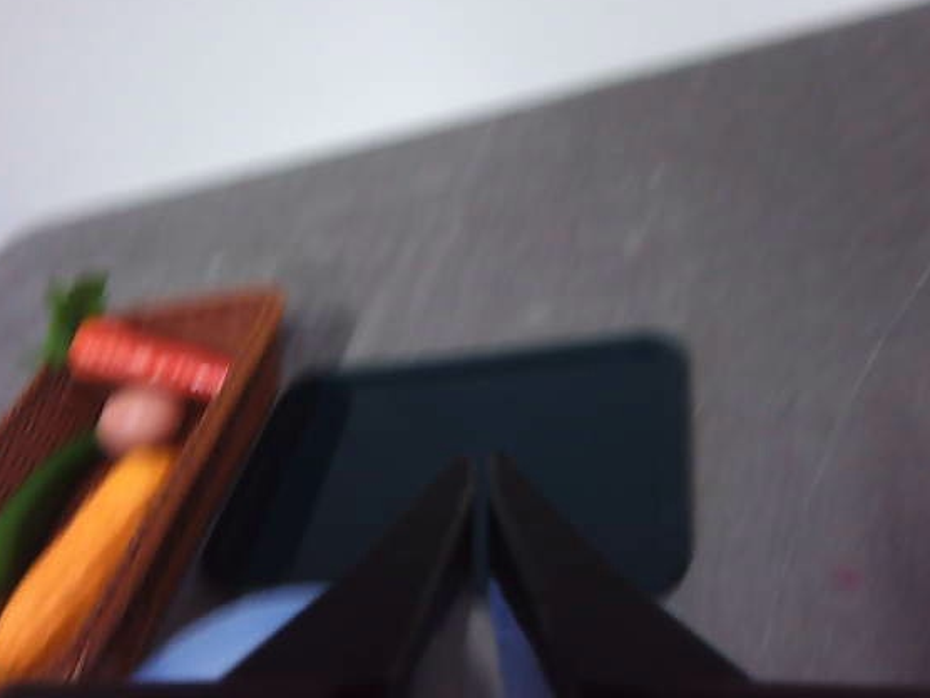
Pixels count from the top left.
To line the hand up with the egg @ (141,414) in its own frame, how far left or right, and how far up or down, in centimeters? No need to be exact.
21 centimeters to the left and 17 centimeters down.
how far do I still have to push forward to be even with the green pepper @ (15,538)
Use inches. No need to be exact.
10 inches.
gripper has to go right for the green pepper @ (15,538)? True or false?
False.
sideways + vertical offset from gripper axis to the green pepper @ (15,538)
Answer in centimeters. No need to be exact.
27 centimeters to the left and 22 centimeters down.
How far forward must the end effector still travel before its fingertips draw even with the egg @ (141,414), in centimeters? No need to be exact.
32 centimeters.
